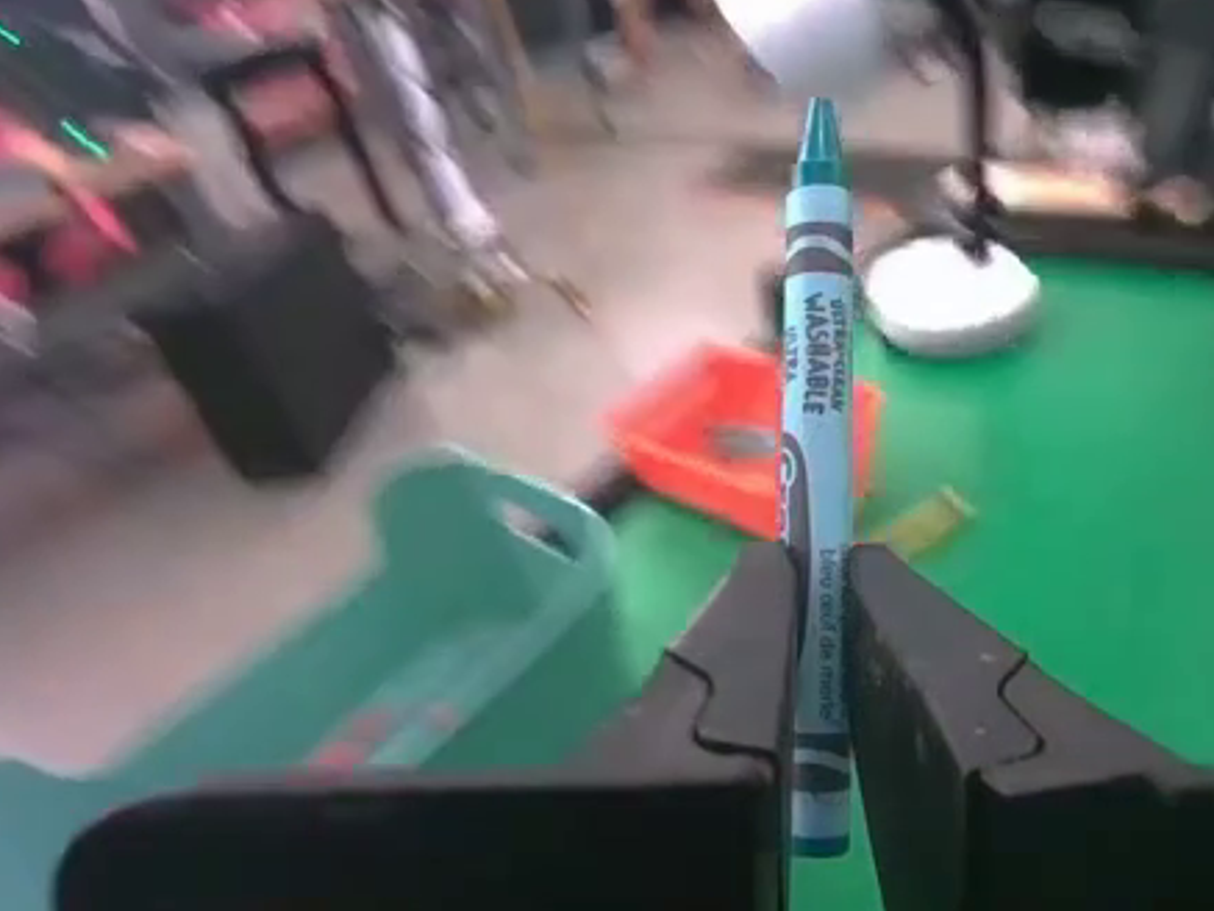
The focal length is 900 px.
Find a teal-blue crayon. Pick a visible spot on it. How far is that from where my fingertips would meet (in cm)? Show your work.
Where the fingertips would meet: at (822, 585), depth ~ 11.0 cm
Teal-blue crayon: at (812, 337), depth ~ 10.7 cm
Ahead = object depth - fingertip depth = 10.7 - 11.0 = -0.3 cm
Right of the fingertips ~ -0.1 cm
Down from the fingertips ~ -3.0 cm
Total distance = sqrt(ahead**2 + right**2 + down**2) = sqrt((-0.3)**2 + (-0.1)**2 + (-3.0)**2) = 3.0 cm
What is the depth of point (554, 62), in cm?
441.7
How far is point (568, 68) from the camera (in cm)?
447.8
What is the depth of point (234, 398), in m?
2.272
